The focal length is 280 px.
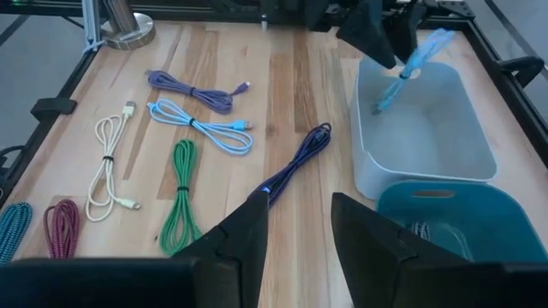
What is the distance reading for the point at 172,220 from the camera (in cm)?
32.8

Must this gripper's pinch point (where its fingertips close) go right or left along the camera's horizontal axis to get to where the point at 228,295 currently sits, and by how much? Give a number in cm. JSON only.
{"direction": "left", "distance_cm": 1.9}

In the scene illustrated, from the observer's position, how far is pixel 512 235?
274 millimetres

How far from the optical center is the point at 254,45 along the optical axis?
0.53m

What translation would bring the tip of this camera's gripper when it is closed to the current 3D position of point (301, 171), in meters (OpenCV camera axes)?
(0.025, 0.004, 0.271)

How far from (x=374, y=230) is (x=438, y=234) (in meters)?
0.32

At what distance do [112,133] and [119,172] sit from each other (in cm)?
7.0

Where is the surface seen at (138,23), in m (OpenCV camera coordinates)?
(-0.266, -0.255, 0.535)

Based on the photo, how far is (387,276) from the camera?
0.06 metres

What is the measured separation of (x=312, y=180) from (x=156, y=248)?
0.21 m

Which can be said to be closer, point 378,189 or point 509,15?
point 378,189

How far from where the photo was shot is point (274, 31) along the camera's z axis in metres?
0.56

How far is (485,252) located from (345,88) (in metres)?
0.30

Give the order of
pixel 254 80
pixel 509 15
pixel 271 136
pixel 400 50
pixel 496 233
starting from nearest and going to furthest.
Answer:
pixel 496 233 < pixel 400 50 < pixel 271 136 < pixel 254 80 < pixel 509 15

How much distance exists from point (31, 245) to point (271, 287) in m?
0.28

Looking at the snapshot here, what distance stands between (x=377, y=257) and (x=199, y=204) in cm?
30.7

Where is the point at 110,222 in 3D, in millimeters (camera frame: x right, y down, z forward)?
(-197, 80, 330)

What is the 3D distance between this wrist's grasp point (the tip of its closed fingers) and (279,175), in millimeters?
251

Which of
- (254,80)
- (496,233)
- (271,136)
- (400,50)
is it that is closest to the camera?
(496,233)

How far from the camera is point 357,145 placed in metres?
0.36

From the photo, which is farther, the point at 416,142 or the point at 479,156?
the point at 416,142

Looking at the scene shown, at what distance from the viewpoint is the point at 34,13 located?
0.57m

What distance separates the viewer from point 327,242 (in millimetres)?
326

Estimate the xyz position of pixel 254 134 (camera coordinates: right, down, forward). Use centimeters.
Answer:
(-3.1, -3.0, 41.3)

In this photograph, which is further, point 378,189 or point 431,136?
point 431,136

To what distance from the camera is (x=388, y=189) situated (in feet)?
0.91

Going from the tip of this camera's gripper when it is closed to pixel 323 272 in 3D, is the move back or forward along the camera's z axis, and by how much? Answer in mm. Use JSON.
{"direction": "forward", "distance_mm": 197}
